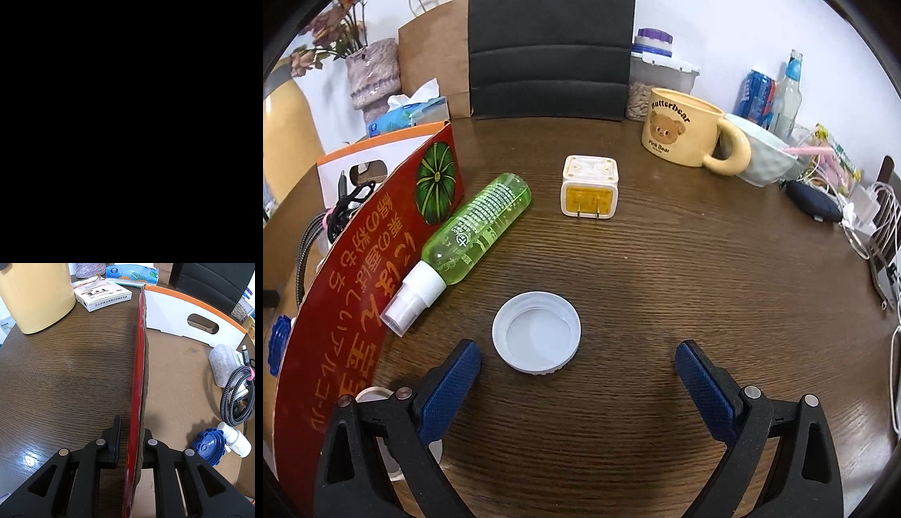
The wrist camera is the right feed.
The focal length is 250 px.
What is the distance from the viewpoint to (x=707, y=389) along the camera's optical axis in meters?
0.074

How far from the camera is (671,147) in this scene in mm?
238

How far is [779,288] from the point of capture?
148 millimetres

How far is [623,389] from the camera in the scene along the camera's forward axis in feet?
0.354

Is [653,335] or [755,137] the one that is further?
[755,137]

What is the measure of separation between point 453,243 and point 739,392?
0.495 feet

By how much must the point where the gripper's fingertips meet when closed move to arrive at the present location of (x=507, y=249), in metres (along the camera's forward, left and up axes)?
(0.030, 0.049, 0.051)

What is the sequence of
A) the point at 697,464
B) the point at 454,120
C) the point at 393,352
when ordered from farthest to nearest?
the point at 454,120
the point at 393,352
the point at 697,464

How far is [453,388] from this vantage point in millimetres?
77

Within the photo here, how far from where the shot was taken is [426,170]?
0.127m

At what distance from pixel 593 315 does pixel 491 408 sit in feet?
0.242

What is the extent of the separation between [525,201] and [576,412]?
0.450ft

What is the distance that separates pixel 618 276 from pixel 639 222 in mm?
56

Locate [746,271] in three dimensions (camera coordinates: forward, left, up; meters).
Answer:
(0.157, -0.130, -0.001)

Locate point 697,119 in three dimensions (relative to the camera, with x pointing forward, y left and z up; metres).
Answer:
(0.202, -0.128, 0.161)

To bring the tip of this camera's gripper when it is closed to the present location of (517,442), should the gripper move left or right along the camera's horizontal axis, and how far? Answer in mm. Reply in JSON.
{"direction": "left", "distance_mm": 29}

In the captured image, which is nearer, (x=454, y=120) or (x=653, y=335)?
(x=653, y=335)

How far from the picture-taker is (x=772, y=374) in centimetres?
10.8

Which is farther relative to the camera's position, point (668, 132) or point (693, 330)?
point (668, 132)

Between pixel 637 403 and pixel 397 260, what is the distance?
152mm

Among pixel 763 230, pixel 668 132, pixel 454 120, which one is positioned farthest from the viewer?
pixel 454 120

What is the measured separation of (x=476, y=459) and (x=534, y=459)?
1.09 inches

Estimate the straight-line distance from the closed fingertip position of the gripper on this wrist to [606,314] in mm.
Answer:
20

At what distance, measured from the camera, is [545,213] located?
0.182 meters

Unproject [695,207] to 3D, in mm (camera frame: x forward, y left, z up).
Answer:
(201, -107, 58)

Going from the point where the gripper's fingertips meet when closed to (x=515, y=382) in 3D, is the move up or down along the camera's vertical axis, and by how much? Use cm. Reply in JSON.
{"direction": "down", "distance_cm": 1.8}

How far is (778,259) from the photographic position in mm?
169
